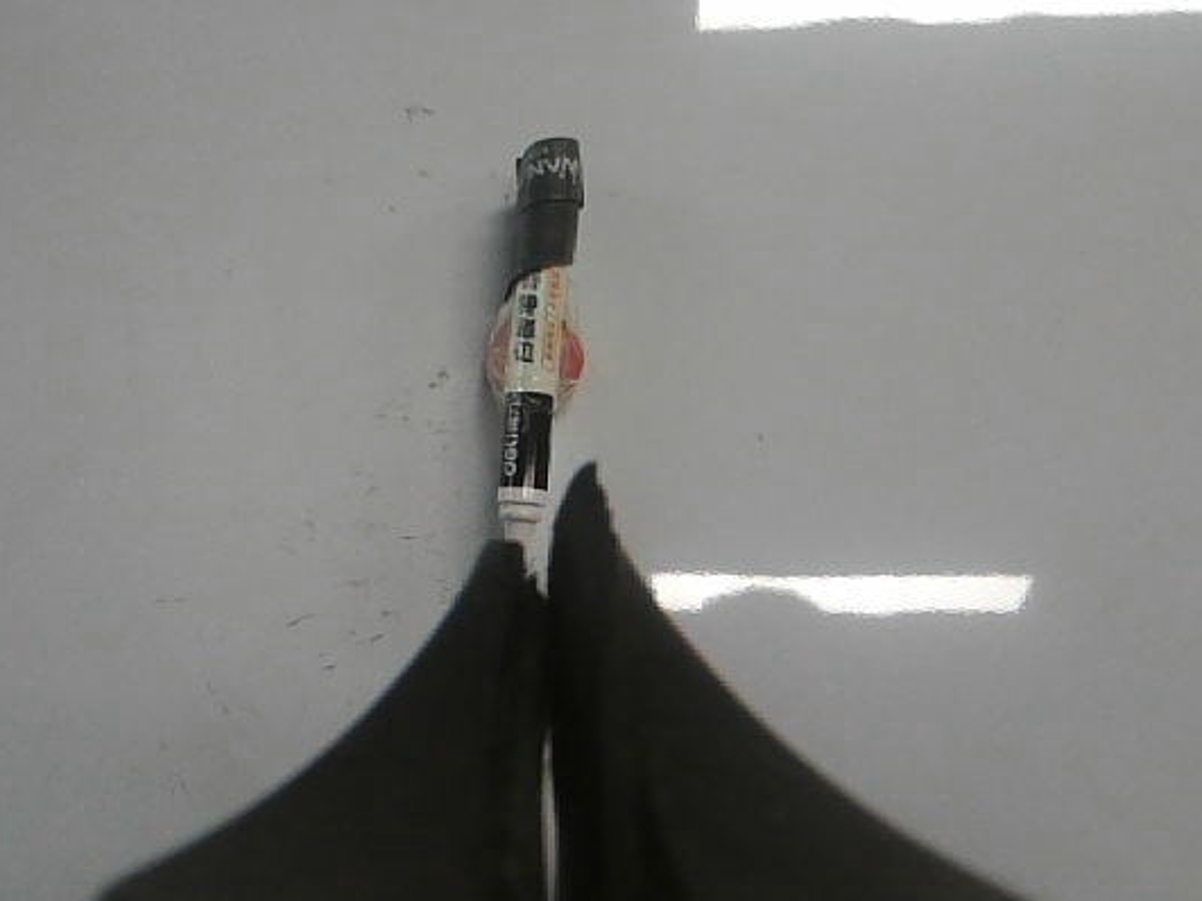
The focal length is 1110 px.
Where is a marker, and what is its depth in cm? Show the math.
Position in the image: (551, 186)
Edge pixels: (536, 528), (541, 141)
Size in the image = sqrt((541 - 536)^2 + (528 - 141)^2) = 387 px
Real size: about 11.7 cm
Depth = focal length * real size / size in the image = 1110 * 11.7 / 387 = 33.6 cm
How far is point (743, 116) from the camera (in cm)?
37.1
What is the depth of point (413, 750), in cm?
7.8
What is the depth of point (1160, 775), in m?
0.320
